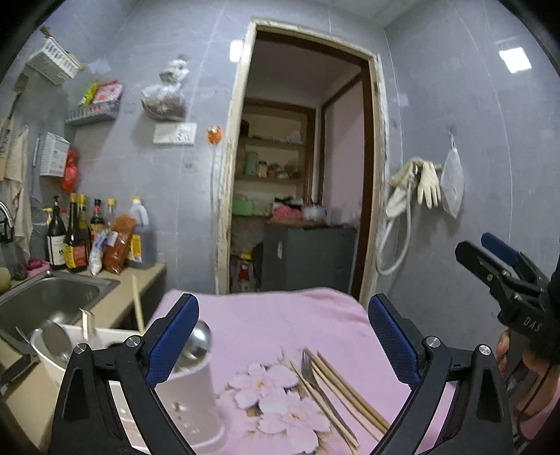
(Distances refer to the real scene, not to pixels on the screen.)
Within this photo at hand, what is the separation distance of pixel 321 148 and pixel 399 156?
116.4cm

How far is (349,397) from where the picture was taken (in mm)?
223

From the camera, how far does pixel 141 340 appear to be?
2.56 inches

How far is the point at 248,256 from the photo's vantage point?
197.3 centimetres

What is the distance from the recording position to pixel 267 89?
1871 millimetres

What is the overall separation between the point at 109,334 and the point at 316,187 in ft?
6.850

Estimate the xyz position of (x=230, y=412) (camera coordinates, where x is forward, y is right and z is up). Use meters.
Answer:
(0.192, -0.062, -0.217)

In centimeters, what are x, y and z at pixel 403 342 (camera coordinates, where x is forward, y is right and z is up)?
(6.9, 5.0, -4.3)

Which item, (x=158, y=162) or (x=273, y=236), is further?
(x=273, y=236)

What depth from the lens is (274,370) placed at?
285mm

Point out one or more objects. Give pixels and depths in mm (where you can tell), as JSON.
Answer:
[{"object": "pink cloth", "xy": [280, 321], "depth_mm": 430}, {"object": "sink", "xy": [48, 304]}]

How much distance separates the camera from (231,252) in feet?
6.954

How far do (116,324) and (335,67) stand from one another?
2200mm

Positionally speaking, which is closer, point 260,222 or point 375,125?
point 375,125

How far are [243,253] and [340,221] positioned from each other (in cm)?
96.7

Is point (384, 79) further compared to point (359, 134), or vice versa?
point (359, 134)

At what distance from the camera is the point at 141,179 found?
2.237 feet

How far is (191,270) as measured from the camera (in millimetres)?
786
